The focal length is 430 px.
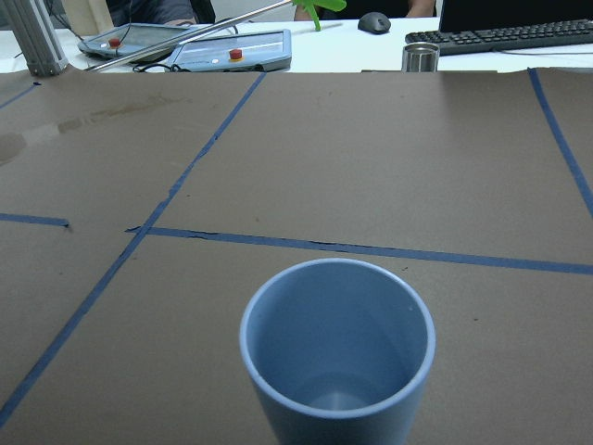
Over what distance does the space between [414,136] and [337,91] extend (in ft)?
0.554

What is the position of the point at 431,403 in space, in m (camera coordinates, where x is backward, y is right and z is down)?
(-0.250, 0.078, 0.107)

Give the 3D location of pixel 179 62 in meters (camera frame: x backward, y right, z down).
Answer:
(-1.003, -0.277, -0.371)

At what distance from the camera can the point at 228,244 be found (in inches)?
14.81

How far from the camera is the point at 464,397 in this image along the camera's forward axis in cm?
25.1

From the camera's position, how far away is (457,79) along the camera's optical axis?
0.620 metres

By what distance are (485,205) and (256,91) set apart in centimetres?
38.9

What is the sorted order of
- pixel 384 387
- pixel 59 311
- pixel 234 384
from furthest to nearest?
pixel 59 311 → pixel 234 384 → pixel 384 387

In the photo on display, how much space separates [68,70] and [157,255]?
576 millimetres

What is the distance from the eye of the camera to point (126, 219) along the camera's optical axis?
417 mm

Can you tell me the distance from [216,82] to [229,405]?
0.548 m

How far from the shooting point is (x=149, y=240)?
0.389 meters

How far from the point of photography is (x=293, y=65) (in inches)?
39.80

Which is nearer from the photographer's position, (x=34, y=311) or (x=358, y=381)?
(x=358, y=381)

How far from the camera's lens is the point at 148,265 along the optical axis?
1.190ft

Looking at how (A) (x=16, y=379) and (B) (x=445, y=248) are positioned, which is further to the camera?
(B) (x=445, y=248)

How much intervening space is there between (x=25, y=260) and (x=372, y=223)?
0.310 meters

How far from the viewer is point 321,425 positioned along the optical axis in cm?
15.3

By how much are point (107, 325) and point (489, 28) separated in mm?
690

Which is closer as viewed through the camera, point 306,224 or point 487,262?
point 487,262

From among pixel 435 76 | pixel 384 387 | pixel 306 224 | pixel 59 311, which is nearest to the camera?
pixel 384 387

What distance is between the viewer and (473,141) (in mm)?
478

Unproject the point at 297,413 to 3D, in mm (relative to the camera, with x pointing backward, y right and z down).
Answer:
(-153, 0, 69)
